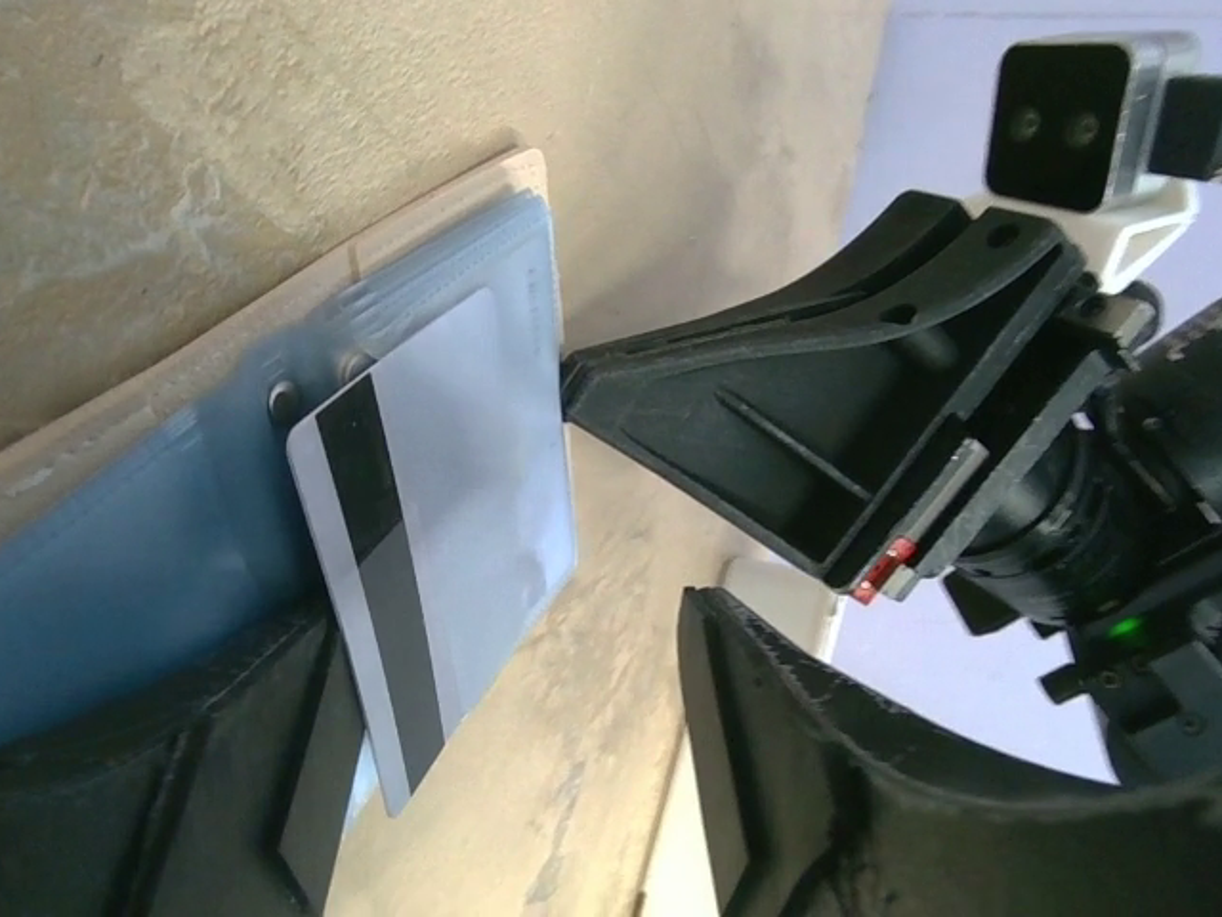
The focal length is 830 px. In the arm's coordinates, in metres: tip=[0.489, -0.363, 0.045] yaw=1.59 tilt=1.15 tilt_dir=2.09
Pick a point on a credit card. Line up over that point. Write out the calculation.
Credit card: at (457, 507)
Spot straight below the gripper: (442, 574)
Gap right in the picture: about 0.005 m
Gap up in the picture: about 0.012 m
Picture right, in the arm's axes = (cos(yaw), sin(yaw)) = (cos(1.59), sin(1.59)) = (-0.019, 1.000)
Picture up, in the arm's axes = (-sin(yaw), cos(yaw)) = (-1.000, -0.019)
Move = gap right * picture right + gap up * picture up = 0.005 * (-0.019, 1.000) + 0.012 * (-1.000, -0.019) = (-0.012, 0.005) m
New position = tip + move = (0.489, -0.363) + (-0.012, 0.005) = (0.477, -0.358) m
Length of the move = sqrt((-0.012)^2 + 0.005^2) = 0.013 m
Lined up before the move (within 0.02 m)? 0.013 < 0.02, so yes
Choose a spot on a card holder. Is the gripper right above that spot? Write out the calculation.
Card holder: at (109, 564)
Spot straight below the gripper: (442, 574)
Gap right in the picture: about -0.056 m
Gap up in the picture: about 0.027 m
Picture right, in the arm's axes = (cos(yaw), sin(yaw)) = (cos(1.59), sin(1.59)) = (-0.019, 1.000)
Picture up, in the arm's axes = (-sin(yaw), cos(yaw)) = (-1.000, -0.019)
Move = gap right * picture right + gap up * picture up = -0.056 * (-0.019, 1.000) + 0.027 * (-1.000, -0.019) = (-0.026, -0.057) m
New position = tip + move = (0.489, -0.363) + (-0.026, -0.057) = (0.463, -0.420) m
Length of the move = sqrt((-0.026)^2 + (-0.057)^2) = 0.063 m
Lined up (within 0.02 m)? 0.063 >= 0.02, so no
